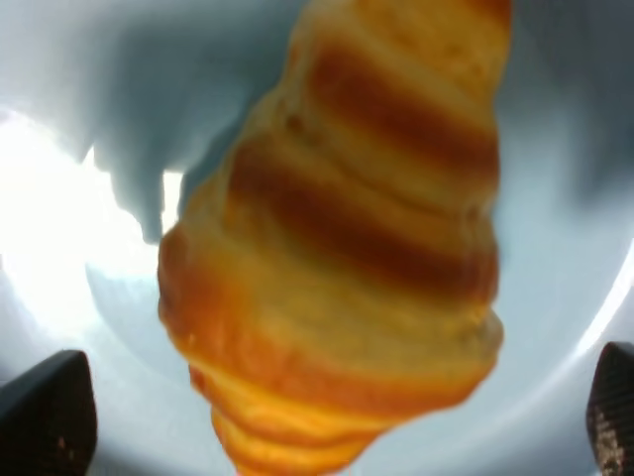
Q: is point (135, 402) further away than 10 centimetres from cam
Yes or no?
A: yes
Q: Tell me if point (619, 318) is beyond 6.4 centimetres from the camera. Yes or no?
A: yes
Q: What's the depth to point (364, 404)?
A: The depth is 10.3 centimetres.
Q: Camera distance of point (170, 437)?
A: It's 18.5 centimetres away.
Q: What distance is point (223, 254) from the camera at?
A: That's 10.0 centimetres.
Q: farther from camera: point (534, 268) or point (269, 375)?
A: That would be point (534, 268).
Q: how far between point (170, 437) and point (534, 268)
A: 11.8 centimetres or so.
